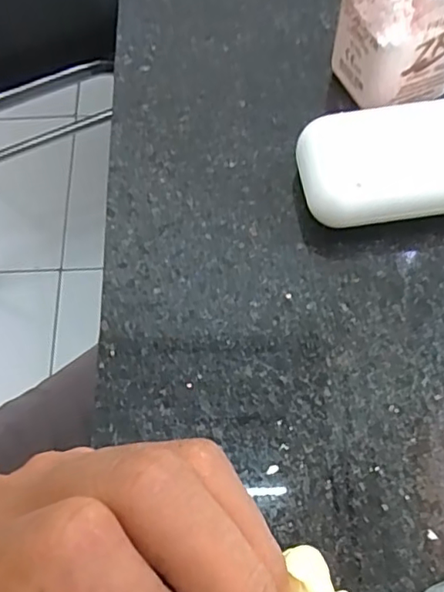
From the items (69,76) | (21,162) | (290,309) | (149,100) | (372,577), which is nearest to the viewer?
(372,577)

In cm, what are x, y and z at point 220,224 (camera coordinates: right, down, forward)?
(-0.1, -2.7, 23.9)

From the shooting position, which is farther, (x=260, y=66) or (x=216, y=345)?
(x=260, y=66)

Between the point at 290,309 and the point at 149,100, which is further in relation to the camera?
the point at 149,100

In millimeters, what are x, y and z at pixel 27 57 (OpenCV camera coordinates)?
(-251, -301, 808)

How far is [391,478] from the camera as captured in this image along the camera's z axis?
18.2cm

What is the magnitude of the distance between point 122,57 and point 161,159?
0.062 metres

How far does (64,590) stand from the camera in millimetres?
87

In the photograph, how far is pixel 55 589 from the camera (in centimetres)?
8.7

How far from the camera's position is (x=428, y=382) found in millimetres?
200

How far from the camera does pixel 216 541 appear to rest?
101 millimetres

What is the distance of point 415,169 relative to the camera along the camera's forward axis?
0.723 ft

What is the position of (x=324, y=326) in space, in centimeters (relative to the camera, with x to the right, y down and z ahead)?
(3.8, 1.2, 21.3)

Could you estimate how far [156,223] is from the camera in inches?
9.47

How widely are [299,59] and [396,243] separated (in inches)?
4.20

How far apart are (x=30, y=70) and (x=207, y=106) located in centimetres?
63.6

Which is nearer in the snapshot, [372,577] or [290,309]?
[372,577]

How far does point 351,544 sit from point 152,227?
142mm

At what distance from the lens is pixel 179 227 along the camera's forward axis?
0.780ft

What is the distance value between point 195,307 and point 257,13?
163mm

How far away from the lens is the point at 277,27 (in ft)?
0.970

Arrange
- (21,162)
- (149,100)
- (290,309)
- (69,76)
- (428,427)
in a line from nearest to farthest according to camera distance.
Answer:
(428,427) < (290,309) < (149,100) < (69,76) < (21,162)

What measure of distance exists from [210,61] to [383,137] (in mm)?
98
